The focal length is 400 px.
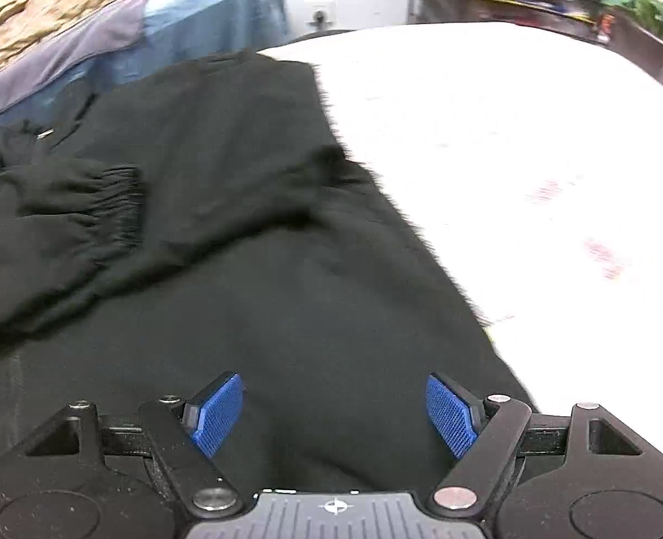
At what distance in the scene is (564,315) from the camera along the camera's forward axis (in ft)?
0.726

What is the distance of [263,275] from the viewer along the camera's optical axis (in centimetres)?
24.5

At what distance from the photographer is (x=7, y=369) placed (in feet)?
0.801

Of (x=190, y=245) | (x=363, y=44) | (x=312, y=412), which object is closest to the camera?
(x=312, y=412)

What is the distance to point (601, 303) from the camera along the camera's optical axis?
0.219m

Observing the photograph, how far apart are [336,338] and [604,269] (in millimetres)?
184

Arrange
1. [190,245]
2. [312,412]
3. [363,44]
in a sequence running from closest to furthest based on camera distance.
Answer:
[312,412] → [190,245] → [363,44]

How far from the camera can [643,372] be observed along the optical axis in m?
0.188

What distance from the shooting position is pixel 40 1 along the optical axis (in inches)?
22.90

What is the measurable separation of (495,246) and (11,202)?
0.416m

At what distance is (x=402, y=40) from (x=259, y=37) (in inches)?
18.72

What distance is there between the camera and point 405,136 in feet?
1.067

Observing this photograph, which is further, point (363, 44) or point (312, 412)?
point (363, 44)

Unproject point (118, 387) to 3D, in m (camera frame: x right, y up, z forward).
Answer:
(-0.132, -0.071, 0.220)

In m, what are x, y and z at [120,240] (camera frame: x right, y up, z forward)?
(-0.153, 0.023, 0.267)

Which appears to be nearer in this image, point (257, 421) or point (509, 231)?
point (257, 421)

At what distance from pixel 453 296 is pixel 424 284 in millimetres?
18

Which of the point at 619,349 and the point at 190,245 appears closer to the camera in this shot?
the point at 619,349

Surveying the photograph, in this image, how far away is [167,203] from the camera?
0.941ft

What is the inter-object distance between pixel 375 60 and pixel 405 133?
14.7 centimetres

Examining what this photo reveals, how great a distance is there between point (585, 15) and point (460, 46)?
1.935 ft

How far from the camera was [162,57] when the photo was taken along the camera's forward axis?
2.179 ft

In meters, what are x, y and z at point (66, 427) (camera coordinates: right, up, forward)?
(-0.062, -0.036, 0.075)
